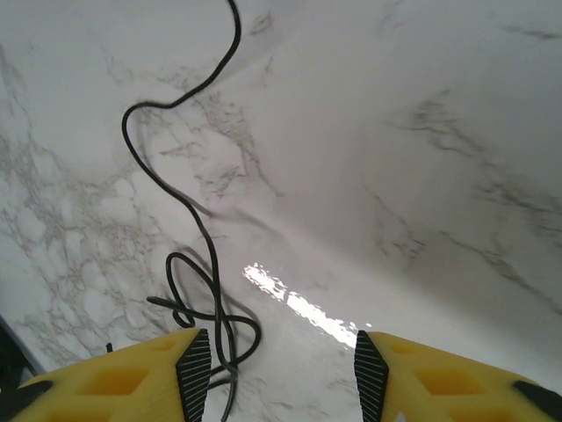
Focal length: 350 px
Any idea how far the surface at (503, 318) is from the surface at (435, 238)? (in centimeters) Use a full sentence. Going straight from the surface at (503, 318) to the surface at (435, 238) covers 3.4 centimeters.
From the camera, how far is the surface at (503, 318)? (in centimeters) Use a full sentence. The surface at (503, 318) has a depth from the camera of 11.7 centimeters.
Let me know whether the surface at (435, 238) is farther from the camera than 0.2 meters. no
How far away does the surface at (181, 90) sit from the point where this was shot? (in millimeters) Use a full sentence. The depth of the surface at (181, 90) is 182 millimeters.
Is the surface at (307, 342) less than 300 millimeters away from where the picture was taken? yes
